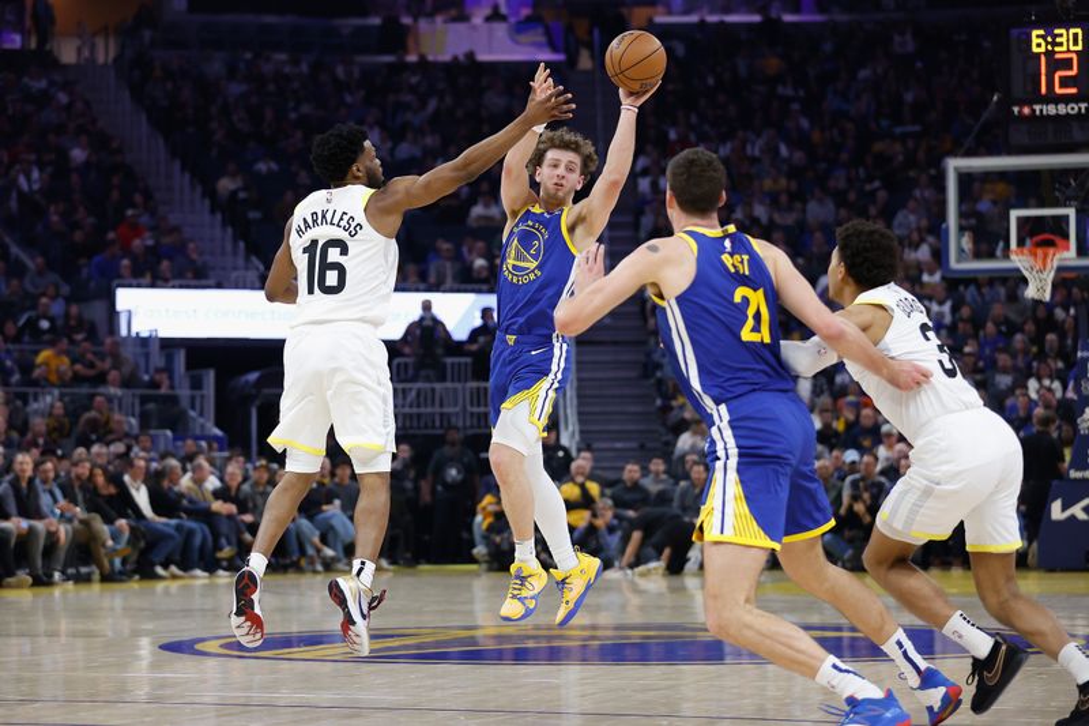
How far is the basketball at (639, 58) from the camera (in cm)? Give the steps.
Opposite edges: (635, 29), (635, 94)
True size ≈ 30.9 cm
Size in the image = 94 - 29 = 65 px
Focal length ≈ 2730 px
Distance = focal length * true size / size in the image = 2730 * 30.9 / 65 = 1297.8 cm
